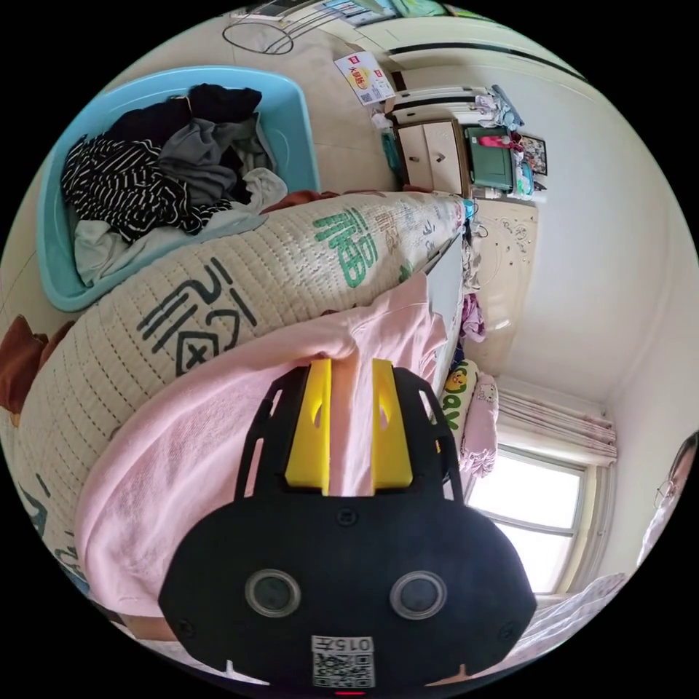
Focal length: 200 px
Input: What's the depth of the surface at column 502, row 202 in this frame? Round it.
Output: Approximately 1.1 meters.
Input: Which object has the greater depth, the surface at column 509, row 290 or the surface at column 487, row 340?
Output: The surface at column 487, row 340 is the farther one.
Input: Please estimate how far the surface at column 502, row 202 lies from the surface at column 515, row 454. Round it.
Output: That's roughly 2.4 meters.
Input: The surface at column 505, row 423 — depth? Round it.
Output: It's roughly 1.7 meters from the lens.
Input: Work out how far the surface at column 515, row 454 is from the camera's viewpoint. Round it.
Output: The camera is 1.6 meters from the surface at column 515, row 454.
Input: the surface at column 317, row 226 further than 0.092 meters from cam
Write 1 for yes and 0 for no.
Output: 1
